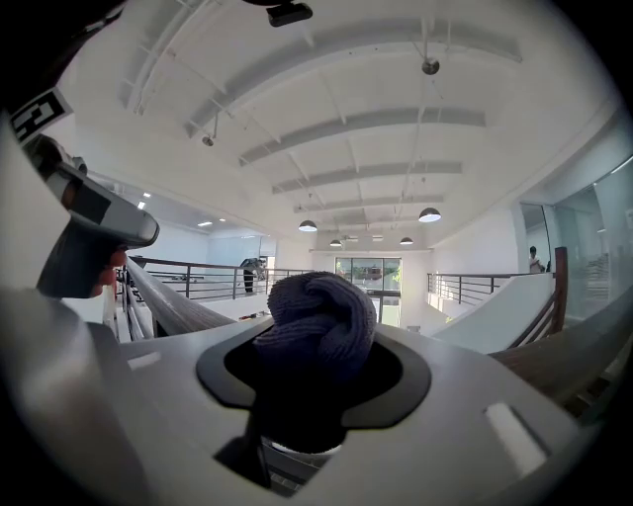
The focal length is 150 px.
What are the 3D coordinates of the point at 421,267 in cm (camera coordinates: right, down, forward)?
(380.2, 66.7, 456.9)

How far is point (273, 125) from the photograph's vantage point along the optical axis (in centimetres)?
182.0

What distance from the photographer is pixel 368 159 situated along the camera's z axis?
7.940ft

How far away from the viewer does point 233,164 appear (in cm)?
254.1

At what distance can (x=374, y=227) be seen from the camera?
5.05 metres

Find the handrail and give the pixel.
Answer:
[170, 304]

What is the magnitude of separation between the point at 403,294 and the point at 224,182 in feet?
20.48

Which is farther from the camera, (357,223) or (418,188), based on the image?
(357,223)

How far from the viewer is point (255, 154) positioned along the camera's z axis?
240.6cm

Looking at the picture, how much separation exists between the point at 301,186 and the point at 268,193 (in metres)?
0.90

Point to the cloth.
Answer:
[318, 314]

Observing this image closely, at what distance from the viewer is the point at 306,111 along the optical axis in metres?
1.60

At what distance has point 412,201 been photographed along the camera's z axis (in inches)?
125.09

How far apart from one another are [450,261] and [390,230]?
2262 millimetres

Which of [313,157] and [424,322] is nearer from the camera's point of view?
[313,157]

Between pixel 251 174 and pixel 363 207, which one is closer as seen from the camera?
pixel 251 174

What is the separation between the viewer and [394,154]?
2.19 meters

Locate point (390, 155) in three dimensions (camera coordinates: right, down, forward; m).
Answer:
(1.348, -1.657, 2.222)

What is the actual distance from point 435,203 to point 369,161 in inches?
81.85
